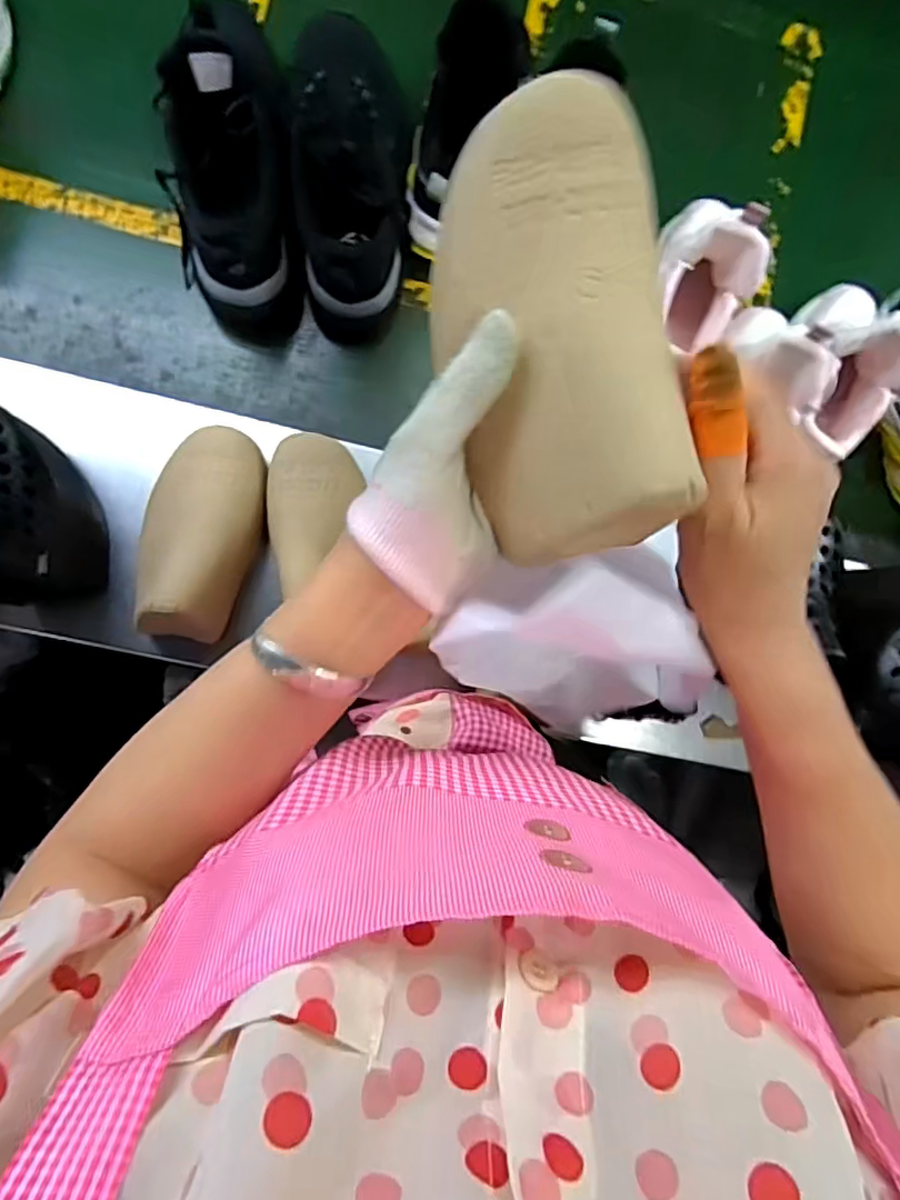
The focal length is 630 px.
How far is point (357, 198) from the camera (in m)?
0.543
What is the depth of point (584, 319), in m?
0.232
